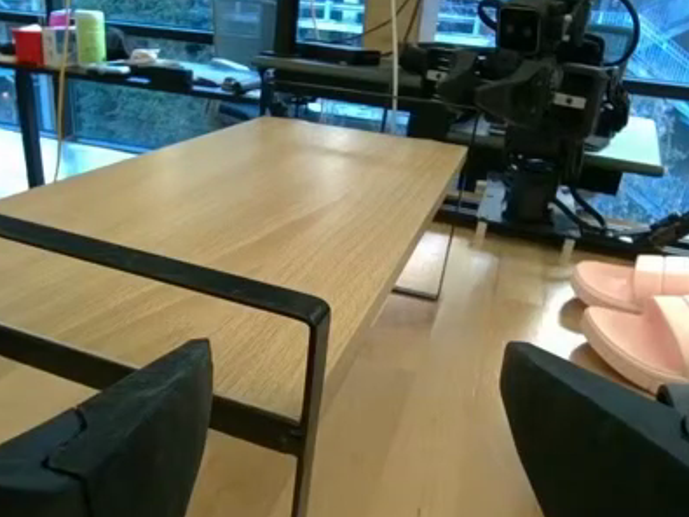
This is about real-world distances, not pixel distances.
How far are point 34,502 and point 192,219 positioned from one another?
0.25 meters

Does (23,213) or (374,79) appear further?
(374,79)

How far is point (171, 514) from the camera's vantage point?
0.08m

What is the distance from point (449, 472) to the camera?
0.34 m

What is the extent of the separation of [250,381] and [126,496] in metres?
0.10

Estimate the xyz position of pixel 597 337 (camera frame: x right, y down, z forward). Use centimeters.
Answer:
(21.0, 6.7, 48.2)

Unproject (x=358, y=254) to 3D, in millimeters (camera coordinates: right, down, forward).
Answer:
(6, -2, 271)

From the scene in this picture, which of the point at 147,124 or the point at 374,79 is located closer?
the point at 374,79

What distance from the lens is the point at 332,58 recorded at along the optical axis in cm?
116.9

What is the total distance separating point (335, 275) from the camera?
244 millimetres

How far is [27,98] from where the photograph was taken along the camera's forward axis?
8.157ft

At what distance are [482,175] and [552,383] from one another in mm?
868

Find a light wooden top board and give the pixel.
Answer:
(217, 212)

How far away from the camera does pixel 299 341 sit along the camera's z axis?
180mm

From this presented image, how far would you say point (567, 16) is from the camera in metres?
0.55

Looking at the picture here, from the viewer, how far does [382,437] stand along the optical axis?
1.172ft

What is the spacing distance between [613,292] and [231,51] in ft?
9.97

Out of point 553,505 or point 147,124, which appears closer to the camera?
point 553,505
